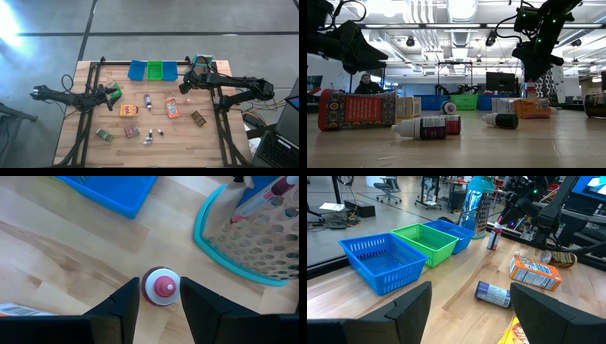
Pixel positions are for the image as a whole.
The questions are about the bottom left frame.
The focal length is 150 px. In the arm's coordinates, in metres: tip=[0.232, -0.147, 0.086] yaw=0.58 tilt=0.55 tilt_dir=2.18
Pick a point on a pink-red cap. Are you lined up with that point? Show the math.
Pink-red cap: pixel (160, 285)
Spot straight below the gripper: (163, 285)
Gap right in the image: about -0.003 m
Gap up in the image: about -0.001 m
Image right, in the arm's axes = (cos(yaw), sin(yaw)) = (cos(0.58), sin(0.58)) = (0.836, 0.548)
Image up, in the arm's axes = (-sin(yaw), cos(yaw)) = (-0.548, 0.836)
Move = gap right * image right + gap up * image up = -0.003 * (0.836, 0.548) + (-0.001) * (-0.548, 0.836) = (-0.002, -0.002) m
New position = tip + move = (0.232, -0.147) + (-0.002, -0.002) = (0.230, -0.149) m
Distance to move = sqrt((-0.002)^2 + (-0.002)^2) = 0.003 m
Lined up (within 0.02 m)? 0.003 < 0.02, so yes
